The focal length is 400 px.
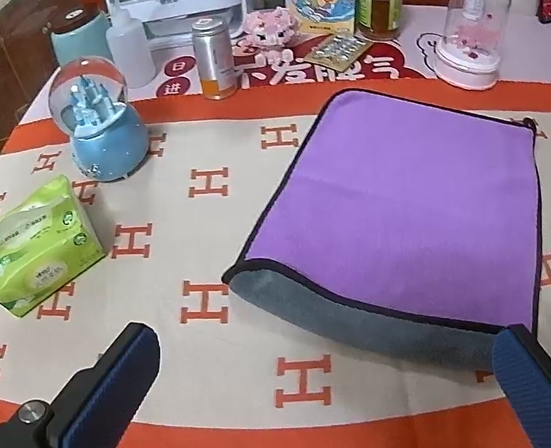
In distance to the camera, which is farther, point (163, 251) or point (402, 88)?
point (402, 88)

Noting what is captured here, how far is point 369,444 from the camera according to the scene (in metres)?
0.277

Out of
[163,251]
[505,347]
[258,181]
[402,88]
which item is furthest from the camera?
[402,88]

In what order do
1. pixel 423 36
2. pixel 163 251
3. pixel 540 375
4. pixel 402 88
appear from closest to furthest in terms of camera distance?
pixel 540 375 → pixel 163 251 → pixel 402 88 → pixel 423 36

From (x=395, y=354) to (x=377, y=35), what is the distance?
1.747 feet

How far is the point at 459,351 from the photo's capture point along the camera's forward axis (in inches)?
11.53

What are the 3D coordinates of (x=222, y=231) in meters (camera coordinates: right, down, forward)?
(-0.055, 0.008, 0.415)

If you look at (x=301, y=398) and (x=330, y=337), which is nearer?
(x=301, y=398)

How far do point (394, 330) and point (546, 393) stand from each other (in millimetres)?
254

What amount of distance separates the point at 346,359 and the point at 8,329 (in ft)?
1.193

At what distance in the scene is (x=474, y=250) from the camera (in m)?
0.364

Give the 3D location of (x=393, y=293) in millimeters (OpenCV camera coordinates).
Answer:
(106, 64, 349)

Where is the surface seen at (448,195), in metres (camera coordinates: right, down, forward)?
(0.187, -0.031, 0.407)

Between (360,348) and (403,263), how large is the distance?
9.4cm

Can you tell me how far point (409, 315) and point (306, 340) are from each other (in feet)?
0.301

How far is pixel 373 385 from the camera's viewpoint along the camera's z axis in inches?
12.06

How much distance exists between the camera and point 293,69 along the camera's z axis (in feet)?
1.921

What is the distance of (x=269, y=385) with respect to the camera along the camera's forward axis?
31.6 centimetres

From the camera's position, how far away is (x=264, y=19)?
0.551 metres

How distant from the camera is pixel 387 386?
304 millimetres

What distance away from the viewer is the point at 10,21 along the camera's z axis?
80.4 centimetres

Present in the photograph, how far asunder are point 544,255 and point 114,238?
0.468 metres

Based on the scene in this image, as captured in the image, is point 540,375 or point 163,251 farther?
point 163,251
